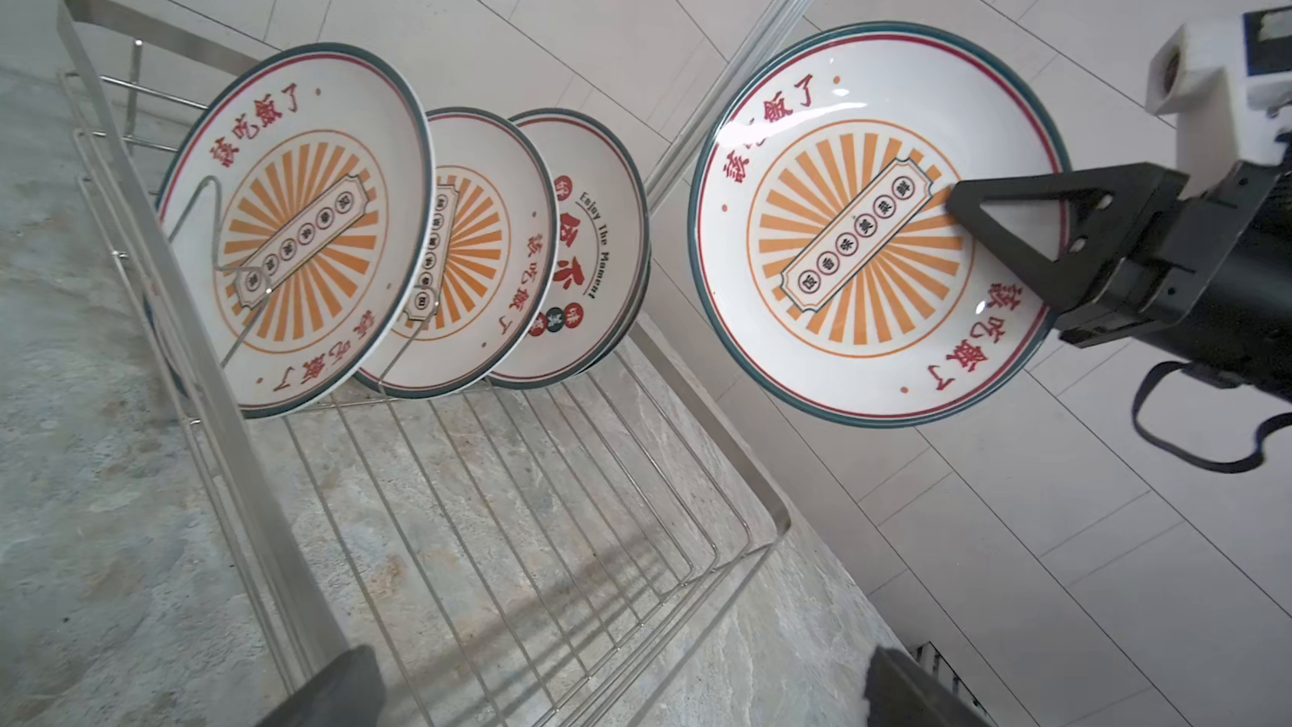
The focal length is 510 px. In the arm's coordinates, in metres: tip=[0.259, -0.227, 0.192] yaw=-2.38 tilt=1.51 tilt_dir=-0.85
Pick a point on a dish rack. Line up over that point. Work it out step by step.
Dish rack: at (531, 540)
Spot straight below the gripper: below the picture
Gap right in the picture: about 0.058 m
Gap up in the picture: about 0.200 m
Picture right, in the arm's axes = (cos(yaw), sin(yaw)) = (cos(-2.38), sin(-2.38)) = (-0.724, -0.690)
Picture up, in the arm's axes = (-sin(yaw), cos(yaw)) = (0.690, -0.724)
Move = gap right * picture right + gap up * picture up = 0.058 * (-0.724, -0.690) + 0.200 * (0.690, -0.724) = (0.096, -0.185) m
Goal = tip + move = (0.259, -0.227) + (0.096, -0.185) = (0.355, -0.412) m
Distance to move = sqrt(0.096^2 + (-0.185)^2) = 0.208 m
Lined up to begin with (within 0.02 m)? 0.208 >= 0.02, so no
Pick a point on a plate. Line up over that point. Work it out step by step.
Plate: at (869, 313)
Spot straight below the gripper: below the picture
Gap right in the picture: about 0.131 m
Gap up in the picture: about 0.208 m
Picture right, in the arm's axes = (cos(yaw), sin(yaw)) = (cos(-2.38), sin(-2.38)) = (-0.724, -0.690)
Picture up, in the arm's axes = (-sin(yaw), cos(yaw)) = (0.690, -0.724)
Move = gap right * picture right + gap up * picture up = 0.131 * (-0.724, -0.690) + 0.208 * (0.690, -0.724) = (0.049, -0.241) m
Goal = tip + move = (0.259, -0.227) + (0.049, -0.241) = (0.308, -0.468) m
Distance to move = sqrt(0.049^2 + (-0.241)^2) = 0.246 m
Lined up to begin with (within 0.02 m)? 0.246 >= 0.02, so no
